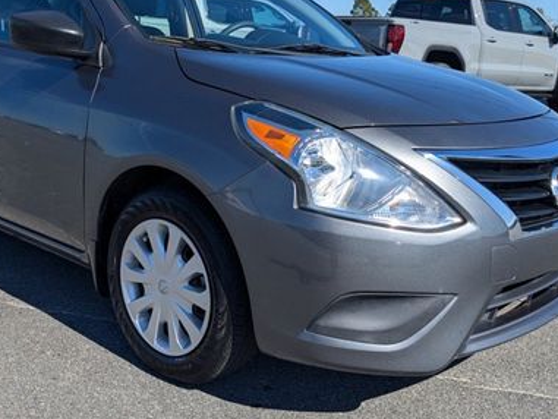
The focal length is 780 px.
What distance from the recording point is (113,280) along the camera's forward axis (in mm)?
3161

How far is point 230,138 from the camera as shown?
267cm

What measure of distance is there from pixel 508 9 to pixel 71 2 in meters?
11.9

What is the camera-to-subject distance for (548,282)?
293cm

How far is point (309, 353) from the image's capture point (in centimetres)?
260

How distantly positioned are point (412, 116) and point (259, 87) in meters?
0.54

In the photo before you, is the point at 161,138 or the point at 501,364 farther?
the point at 501,364

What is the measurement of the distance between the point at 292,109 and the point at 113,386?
4.11ft

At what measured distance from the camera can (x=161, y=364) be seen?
2999mm

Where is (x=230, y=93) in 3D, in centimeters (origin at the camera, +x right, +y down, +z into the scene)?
(-17, -42, 277)

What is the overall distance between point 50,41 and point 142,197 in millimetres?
748

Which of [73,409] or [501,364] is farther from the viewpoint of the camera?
[501,364]

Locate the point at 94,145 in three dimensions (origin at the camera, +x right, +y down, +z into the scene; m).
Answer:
(-0.74, -0.25, 3.09)

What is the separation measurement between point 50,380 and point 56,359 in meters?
0.18

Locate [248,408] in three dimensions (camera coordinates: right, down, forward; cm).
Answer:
(-11, 72, 289)

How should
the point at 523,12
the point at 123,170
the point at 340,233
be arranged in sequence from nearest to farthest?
1. the point at 340,233
2. the point at 123,170
3. the point at 523,12

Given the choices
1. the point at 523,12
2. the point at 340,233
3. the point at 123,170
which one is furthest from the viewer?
the point at 523,12

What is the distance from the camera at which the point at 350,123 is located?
2624mm

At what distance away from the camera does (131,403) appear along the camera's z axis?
112 inches

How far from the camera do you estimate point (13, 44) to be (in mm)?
3368

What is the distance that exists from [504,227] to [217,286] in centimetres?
98

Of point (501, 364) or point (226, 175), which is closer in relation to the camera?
point (226, 175)

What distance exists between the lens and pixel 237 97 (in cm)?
275
